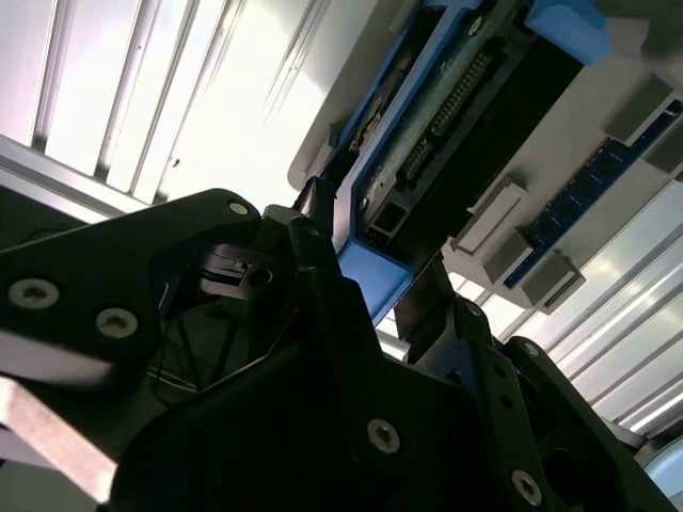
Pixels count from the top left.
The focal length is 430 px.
**Question:** Depth-wise, pixel (170,58) or the disk at (427,128): which comes first?
**Answer:** disk at (427,128)

**Question:** Depth-wise, pixel (101,406) or pixel (492,162): which comes first?
**Answer:** pixel (101,406)

**Question:** Depth-wise, pixel (495,229) or pixel (453,357): which comes first?
**Answer:** pixel (453,357)

**Question:** Depth-wise, pixel (645,331) or pixel (130,191): which comes first?
**Answer:** pixel (130,191)

**Question:** how far between the disk at (427,128) and pixel (495,229)
(Unit: m) Just the number.
**Answer:** 0.18

**Question:** How much distance lies between pixel (170,58) and pixel (645,331), point to point in m? Just the number.
**Answer:** 0.39

**Question:** Estimate how far pixel (130,191) lies from pixel (453,357) in the physical scene. (Unit: m) Just the number.
**Answer:** 0.25

